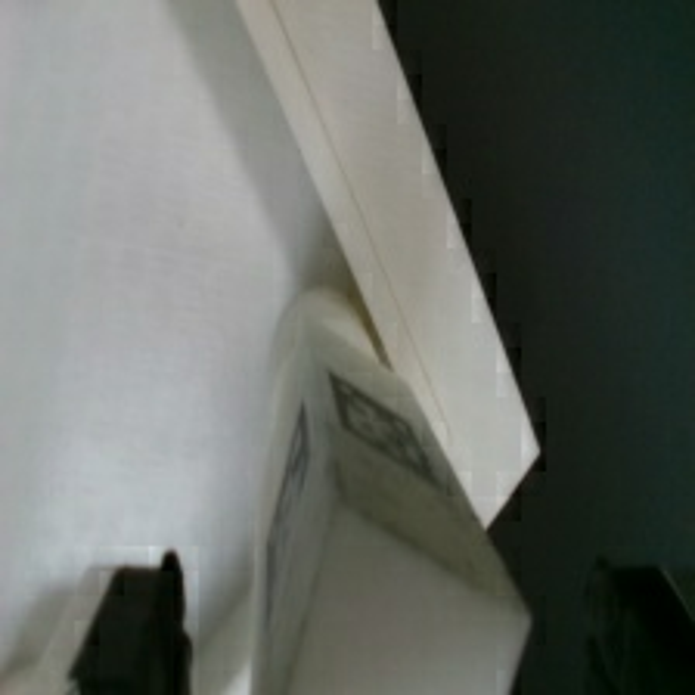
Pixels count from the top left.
[request] Looking at this photo, what's the depth of pixel (x=339, y=547)?
A: 5.0 inches
B: 2.7 inches
C: 9.4 inches
[reply] B
[request] At what distance from the camera does pixel (x=13, y=224) appear?
A: 5.5 inches
B: 2.5 inches
C: 0.5 inches
D: 1.1 inches
[reply] A
[request] camera to pixel (x=69, y=274) distance pls
A: 13.2 inches
B: 20.3 inches
C: 5.6 inches
D: 8.6 inches
[reply] C
